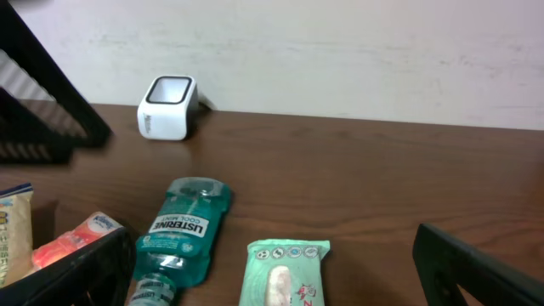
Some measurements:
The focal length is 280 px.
In centimetres, how far is the packet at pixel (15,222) from the fingertips along x, y and z, given camera axes x right, y down, z forward? Positive values mean it lies in that axis's positive direction from the fingertips.
Answer:
-25.4, 3.6, 17.9
Estimate the position of the small white barcode scanner with respect to the gripper's fingertips: three numbers x, y, z in centimetres, camera axes x right, y down, z forward.
Answer:
-17.5, -11.6, 38.4
